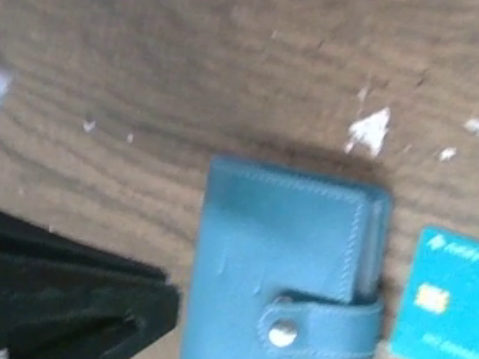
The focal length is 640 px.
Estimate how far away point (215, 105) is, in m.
0.29
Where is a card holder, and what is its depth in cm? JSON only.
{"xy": [284, 302], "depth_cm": 25.2}
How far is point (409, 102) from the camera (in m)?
0.25
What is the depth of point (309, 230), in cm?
25.2
